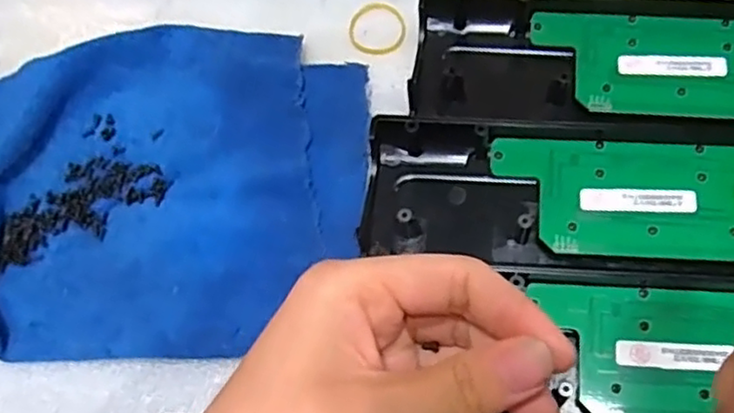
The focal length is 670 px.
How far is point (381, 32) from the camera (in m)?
0.33
